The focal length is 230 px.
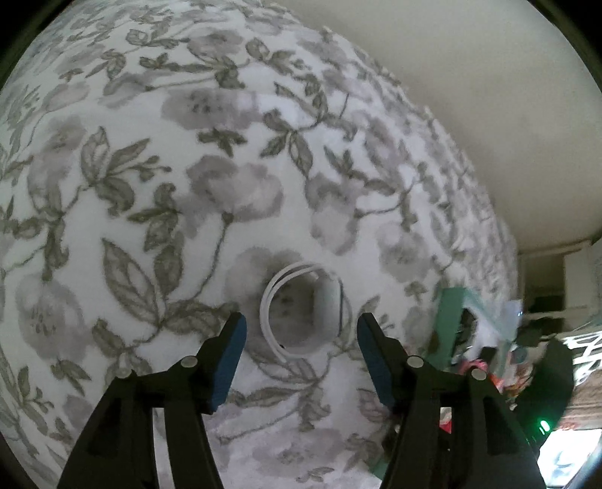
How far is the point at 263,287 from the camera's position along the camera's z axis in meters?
0.142

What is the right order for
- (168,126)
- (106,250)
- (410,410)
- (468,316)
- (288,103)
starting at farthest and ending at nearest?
(468,316) → (288,103) → (168,126) → (106,250) → (410,410)

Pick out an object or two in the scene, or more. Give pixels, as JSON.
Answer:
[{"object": "white ring", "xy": [301, 309]}]

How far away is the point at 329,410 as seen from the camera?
150mm

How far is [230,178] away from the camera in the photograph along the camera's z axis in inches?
5.55

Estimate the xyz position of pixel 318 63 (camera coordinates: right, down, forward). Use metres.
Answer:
(0.021, -0.226, 0.195)

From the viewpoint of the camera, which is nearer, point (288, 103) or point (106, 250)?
point (106, 250)

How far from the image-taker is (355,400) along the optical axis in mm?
161

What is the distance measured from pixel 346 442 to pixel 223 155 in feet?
0.816

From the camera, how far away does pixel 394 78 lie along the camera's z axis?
260mm

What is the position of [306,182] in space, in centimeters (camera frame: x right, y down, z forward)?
(0.4, -5.6, 16.5)

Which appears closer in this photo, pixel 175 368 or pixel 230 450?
pixel 175 368

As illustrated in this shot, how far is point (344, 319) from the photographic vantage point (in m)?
0.164

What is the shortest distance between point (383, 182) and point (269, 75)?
151 mm

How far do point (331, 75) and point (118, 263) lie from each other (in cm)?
27.0

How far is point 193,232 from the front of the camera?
0.127 m

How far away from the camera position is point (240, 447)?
118 mm
